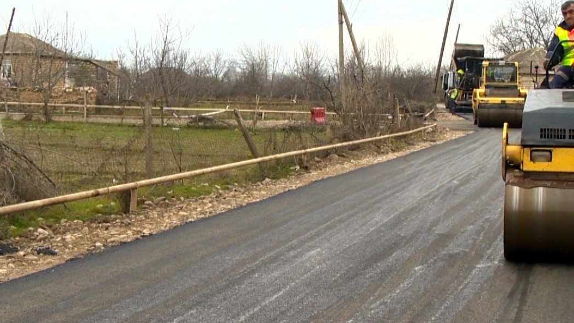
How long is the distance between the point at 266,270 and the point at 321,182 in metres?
6.99

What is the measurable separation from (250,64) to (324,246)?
54.6 m

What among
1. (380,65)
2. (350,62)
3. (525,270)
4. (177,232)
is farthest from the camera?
(380,65)

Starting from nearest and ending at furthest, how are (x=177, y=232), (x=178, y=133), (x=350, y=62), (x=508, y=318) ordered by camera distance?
1. (x=508, y=318)
2. (x=177, y=232)
3. (x=178, y=133)
4. (x=350, y=62)

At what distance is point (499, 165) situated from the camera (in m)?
15.8

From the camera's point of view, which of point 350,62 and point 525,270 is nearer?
point 525,270

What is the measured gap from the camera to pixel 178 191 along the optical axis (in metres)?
11.9

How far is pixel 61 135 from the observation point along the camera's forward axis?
2061 centimetres

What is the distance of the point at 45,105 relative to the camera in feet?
89.5

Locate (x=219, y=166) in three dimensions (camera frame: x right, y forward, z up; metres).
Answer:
(-1.09, 12.62, -0.08)

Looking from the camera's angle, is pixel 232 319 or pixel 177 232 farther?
pixel 177 232

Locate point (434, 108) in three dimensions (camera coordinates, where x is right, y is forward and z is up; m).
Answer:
(7.35, 37.46, 2.62)

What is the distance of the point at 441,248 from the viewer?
7.85 meters

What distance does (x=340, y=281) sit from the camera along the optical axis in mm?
6541

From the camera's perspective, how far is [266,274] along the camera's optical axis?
6.81 meters

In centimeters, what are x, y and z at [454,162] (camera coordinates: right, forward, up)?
(373, 1677, -1)

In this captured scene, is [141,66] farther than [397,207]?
Yes

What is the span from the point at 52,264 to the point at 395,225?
3898 millimetres

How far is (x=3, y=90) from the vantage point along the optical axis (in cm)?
3419

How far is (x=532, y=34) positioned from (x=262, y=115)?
47.5 meters

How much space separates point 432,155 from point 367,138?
2309mm

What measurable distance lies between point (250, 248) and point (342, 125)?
40.0 feet

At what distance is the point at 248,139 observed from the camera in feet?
46.0
